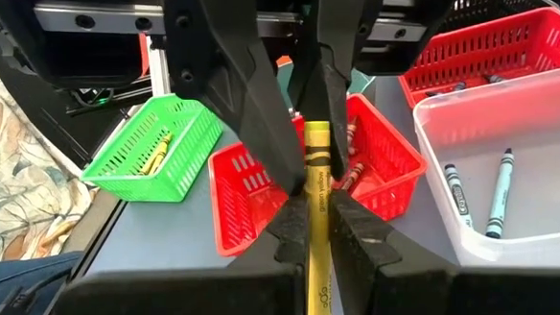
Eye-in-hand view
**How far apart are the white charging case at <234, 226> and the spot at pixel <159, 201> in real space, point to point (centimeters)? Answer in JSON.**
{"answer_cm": null}

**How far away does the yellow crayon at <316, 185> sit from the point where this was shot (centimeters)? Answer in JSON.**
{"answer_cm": 10.1}

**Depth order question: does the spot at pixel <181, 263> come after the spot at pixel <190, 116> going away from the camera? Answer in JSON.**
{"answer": false}

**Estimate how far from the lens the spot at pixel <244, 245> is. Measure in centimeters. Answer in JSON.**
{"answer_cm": 21.0}

